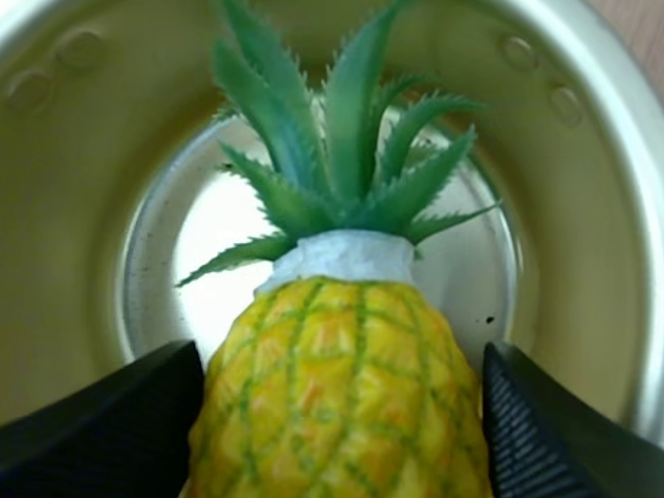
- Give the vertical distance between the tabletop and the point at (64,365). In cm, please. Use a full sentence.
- Measured up from the tabletop, the point at (64,365) is at 2.8 cm.
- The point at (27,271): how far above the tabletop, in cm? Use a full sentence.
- The point at (27,271) is 3.8 cm above the tabletop.
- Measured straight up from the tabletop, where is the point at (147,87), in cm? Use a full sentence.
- Measured up from the tabletop, the point at (147,87) is at 3.7 cm.
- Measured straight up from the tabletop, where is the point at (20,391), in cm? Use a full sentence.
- Relative to the tabletop, the height of the point at (20,391) is 4.2 cm.
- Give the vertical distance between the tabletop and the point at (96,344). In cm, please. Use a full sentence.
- Relative to the tabletop, the height of the point at (96,344) is 1.7 cm.
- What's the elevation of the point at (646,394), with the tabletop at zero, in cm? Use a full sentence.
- The point at (646,394) is 7.2 cm above the tabletop.
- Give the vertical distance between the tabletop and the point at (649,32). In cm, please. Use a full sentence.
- Relative to the tabletop, the height of the point at (649,32) is 0.0 cm.
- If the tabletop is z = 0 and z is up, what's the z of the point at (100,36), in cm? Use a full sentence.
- Relative to the tabletop, the height of the point at (100,36) is 5.8 cm.
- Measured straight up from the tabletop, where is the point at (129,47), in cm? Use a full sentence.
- The point at (129,47) is 5.1 cm above the tabletop.
